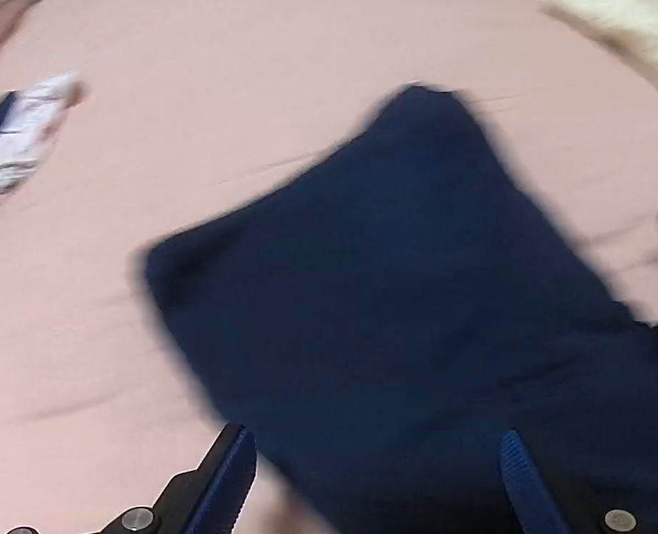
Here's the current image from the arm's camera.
Could you work out the distance between the navy garment seen at <419, 326> and the pink bed sheet seen at <276, 40>? I need it in inches. Roughly is fine. Just the number.
Answer:
12
distance camera the pink bed sheet seen at <276, 40>
I need it in inches. Roughly is fine. Just the number.
Answer:
14
Straight-line distance, the folded cream garment seen at <649, 40> to pixel <574, 323>? I need it in inches. Roughly is fine. Just the number.
Answer:
14
Depth estimate for the navy garment seen at <419, 326>, please. I need it in inches. Roughly is fine. Just the number.
Answer:
7
What depth does the camera see the folded cream garment seen at <649, 40> at? I need it in inches. Roughly is fine. Just the number.
Answer:
12
distance from camera to pixel <39, 270>? I need it in inches. Roughly is fine. Just the number.
Answer:
9
